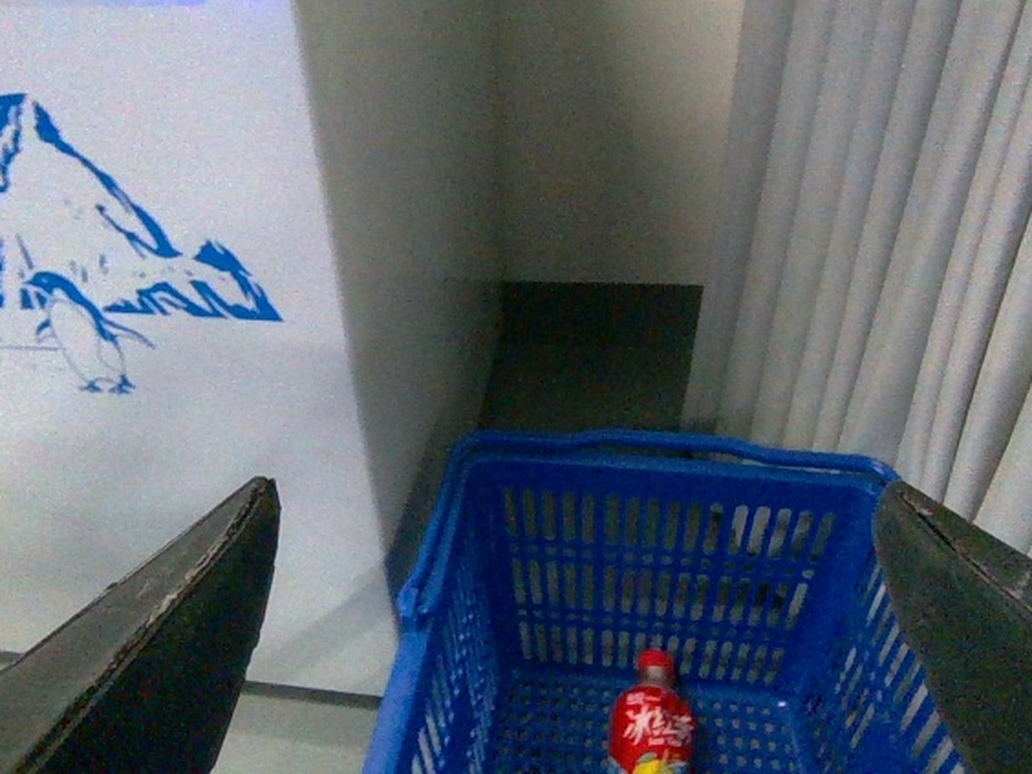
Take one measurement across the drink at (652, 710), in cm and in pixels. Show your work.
Actual size ≈ 6.3 cm
Opposite edges: (612, 710), (690, 710)
Size in the image = 690 - 612 = 78 px
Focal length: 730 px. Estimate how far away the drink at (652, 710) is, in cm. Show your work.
Distance from the camera = focal length · actual size / size in the image = 730 · 6.3 / 78 = 59.0 cm
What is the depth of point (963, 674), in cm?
8.3
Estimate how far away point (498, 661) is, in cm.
64.2
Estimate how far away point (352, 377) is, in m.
0.426
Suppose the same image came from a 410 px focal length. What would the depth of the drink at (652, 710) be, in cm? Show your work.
Distance from the camera = focal length · actual size / size in the image = 410 · 6.3 / 78 = 33.1 cm
